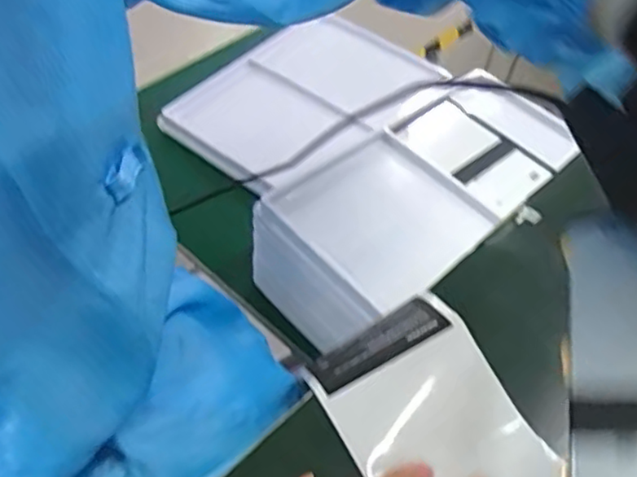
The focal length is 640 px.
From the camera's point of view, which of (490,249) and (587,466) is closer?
(587,466)

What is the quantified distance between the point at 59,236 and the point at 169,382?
15.7 cm

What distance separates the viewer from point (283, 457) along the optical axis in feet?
1.042

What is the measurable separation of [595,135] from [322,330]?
1.246ft

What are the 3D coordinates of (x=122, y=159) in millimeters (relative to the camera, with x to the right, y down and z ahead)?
(-93, -37, 305)

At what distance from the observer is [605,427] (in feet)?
0.691

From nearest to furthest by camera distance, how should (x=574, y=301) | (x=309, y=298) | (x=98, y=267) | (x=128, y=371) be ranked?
(x=574, y=301) → (x=98, y=267) → (x=128, y=371) → (x=309, y=298)

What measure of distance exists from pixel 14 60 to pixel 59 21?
2.3 centimetres

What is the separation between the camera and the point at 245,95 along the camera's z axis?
0.844 m

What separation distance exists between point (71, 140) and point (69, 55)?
36mm

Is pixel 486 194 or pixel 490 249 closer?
pixel 490 249

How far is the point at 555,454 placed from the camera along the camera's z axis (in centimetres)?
32.3

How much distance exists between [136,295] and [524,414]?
212 millimetres

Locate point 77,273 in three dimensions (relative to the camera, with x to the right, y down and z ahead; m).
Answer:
(-0.116, 0.017, 0.308)

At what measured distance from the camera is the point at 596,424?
0.700ft

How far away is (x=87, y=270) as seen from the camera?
1.004 ft

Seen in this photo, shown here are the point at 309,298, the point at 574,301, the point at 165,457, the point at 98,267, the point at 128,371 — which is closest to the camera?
the point at 574,301

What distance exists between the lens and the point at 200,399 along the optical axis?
16.54 inches

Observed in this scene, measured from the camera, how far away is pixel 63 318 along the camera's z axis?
1.043 ft

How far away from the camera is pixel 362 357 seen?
0.352 m

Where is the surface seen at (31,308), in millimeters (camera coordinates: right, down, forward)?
(-138, 34, 307)

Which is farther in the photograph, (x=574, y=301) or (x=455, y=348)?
(x=455, y=348)

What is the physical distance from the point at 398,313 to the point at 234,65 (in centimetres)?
58.3
